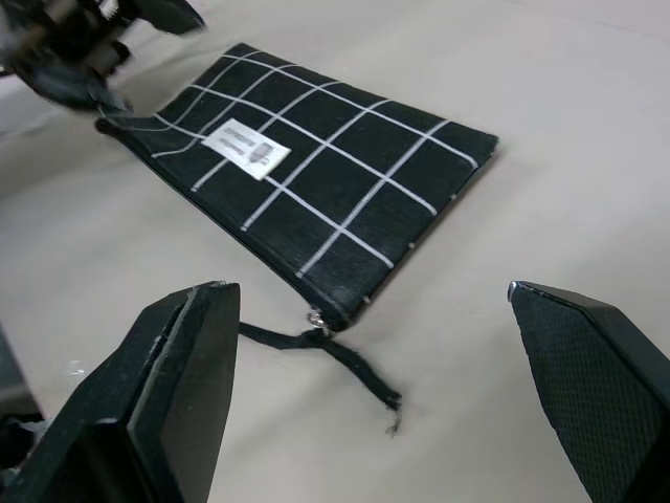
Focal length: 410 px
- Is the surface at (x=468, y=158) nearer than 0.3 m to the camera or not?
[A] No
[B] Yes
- B
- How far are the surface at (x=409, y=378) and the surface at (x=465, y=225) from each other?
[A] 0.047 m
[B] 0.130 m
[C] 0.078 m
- C
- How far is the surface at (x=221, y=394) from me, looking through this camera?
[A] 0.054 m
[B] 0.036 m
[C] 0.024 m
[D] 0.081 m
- D
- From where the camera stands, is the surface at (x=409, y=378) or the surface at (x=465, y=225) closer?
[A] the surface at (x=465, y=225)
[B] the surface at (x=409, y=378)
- B
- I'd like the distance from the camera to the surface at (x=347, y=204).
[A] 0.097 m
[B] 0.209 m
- B
